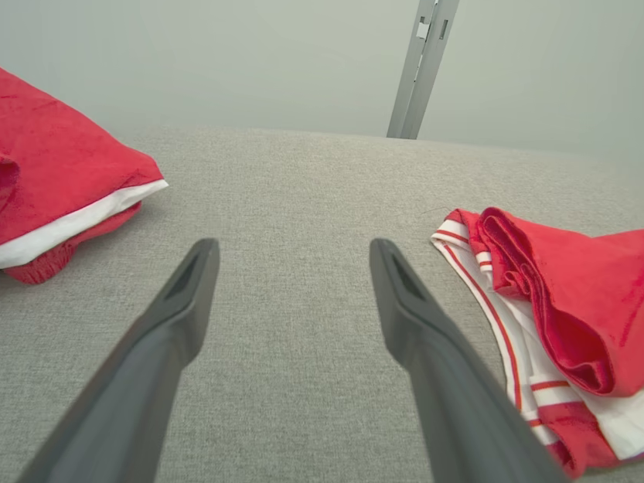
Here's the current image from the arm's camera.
[request] nearer the camera? point (x=501, y=233) or point (x=76, y=287)
1) point (x=76, y=287) 2) point (x=501, y=233)
[reply] 1)
[request] Camera-wise, point (x=271, y=219) or the garment at pixel (x=622, y=312), which is closer?
1) the garment at pixel (x=622, y=312) 2) point (x=271, y=219)
[reply] 1)
[request] Is it point (x=128, y=416) or point (x=535, y=379) that's closer to the camera?
1) point (x=128, y=416) 2) point (x=535, y=379)
[reply] 1)
[request] what's the real distance the garment at pixel (x=622, y=312) to point (x=271, y=219)
1) 39.5 inches 2) 9.7 inches 3) 19.6 inches
[reply] 2)
[request] Report the point-to-point distance between point (x=535, y=379) and point (x=289, y=110).
1) 17.5 inches 2) 27.2 inches
[reply] 2)
[request] Is the gap between the camera and point (x=434, y=34) smaller than 72 inches?
1) Yes 2) No
[reply] 1)
[request] What is the true 3D distance from point (x=434, y=34) to point (x=128, y=416)?
1) 8.1 inches 2) 16.5 inches 3) 33.7 inches
[reply] 3)
